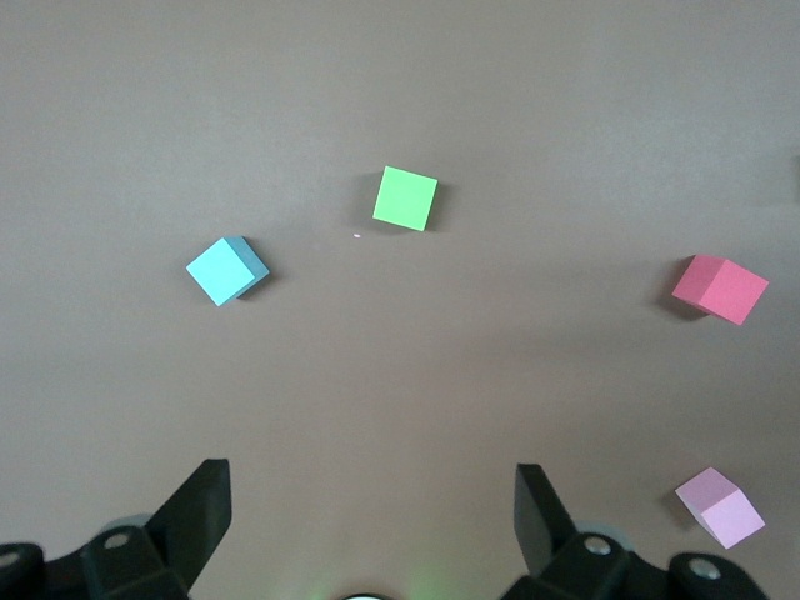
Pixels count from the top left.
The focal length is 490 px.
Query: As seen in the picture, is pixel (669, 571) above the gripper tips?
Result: No.
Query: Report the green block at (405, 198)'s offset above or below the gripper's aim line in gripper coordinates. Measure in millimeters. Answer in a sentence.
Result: The up/down move of the end effector in its own frame that lines it up with the green block at (405, 198) is 150 mm up.
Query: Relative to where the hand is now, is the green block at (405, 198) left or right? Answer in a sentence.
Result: Relative to the gripper, the green block at (405, 198) is on the right.
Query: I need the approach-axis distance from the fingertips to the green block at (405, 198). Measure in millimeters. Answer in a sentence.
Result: To be level with the green block at (405, 198), the gripper must still advance 401 mm.
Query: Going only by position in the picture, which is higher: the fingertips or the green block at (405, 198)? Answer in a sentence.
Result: In the picture, the green block at (405, 198) appears higher than the fingertips.
